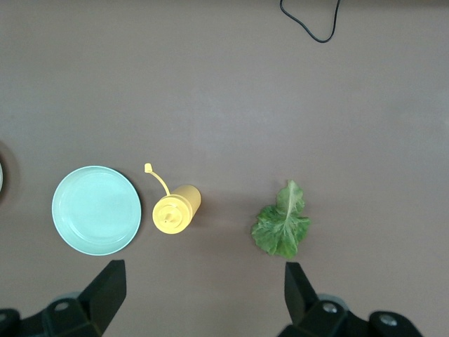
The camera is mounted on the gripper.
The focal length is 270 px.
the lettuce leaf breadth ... 0.108 meters
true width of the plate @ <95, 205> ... 0.194 meters
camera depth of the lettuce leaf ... 0.585 meters
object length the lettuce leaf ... 0.158 meters
